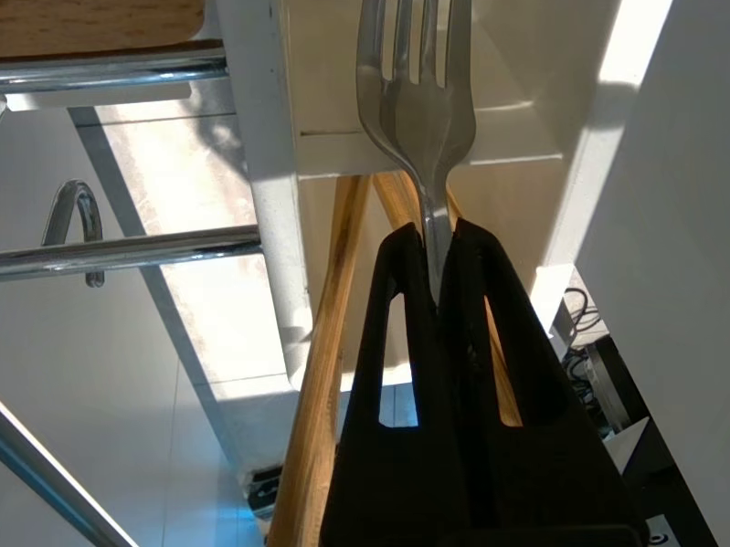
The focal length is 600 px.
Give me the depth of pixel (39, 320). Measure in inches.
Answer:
21.8 in
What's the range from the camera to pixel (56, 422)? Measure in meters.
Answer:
0.556 m
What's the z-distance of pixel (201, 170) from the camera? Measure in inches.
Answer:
34.8 in
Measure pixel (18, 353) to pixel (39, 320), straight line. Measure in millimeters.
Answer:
53 mm
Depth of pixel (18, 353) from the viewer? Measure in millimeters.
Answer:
508 mm
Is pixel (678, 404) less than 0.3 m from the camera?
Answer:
yep
